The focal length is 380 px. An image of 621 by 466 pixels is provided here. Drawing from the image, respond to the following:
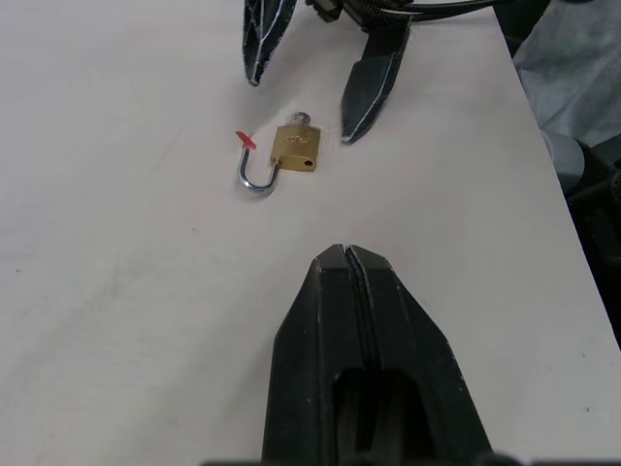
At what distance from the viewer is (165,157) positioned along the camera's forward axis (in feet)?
0.619

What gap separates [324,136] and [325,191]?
3.6 cm

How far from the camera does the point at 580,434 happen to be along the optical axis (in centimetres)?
13.0

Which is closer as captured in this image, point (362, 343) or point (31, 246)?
point (362, 343)

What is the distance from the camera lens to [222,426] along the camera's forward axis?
0.126m

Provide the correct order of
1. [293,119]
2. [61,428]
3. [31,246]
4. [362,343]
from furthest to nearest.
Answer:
1. [293,119]
2. [31,246]
3. [61,428]
4. [362,343]

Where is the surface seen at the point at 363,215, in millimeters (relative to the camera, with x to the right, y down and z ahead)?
(24, -9, 174)

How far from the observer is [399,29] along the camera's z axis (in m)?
0.221

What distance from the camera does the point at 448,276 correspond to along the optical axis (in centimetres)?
15.8

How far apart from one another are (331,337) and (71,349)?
119 mm

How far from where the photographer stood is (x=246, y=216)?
17.3 cm

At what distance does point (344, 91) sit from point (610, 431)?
188 mm

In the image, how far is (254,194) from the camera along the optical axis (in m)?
0.179

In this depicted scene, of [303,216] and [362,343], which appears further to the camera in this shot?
[303,216]

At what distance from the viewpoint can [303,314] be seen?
0.071 meters

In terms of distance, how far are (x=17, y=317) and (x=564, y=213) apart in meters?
0.245

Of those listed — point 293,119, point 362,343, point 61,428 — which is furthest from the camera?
point 293,119

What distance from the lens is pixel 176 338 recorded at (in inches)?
5.57

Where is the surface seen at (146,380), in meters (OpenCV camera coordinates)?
(-0.057, 0.051, 0.133)

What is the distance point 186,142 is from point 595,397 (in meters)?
0.205

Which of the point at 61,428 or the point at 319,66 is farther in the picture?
the point at 319,66

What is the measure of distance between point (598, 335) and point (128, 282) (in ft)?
0.618

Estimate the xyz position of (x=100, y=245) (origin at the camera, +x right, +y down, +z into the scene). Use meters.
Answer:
(-0.089, 0.005, 0.161)
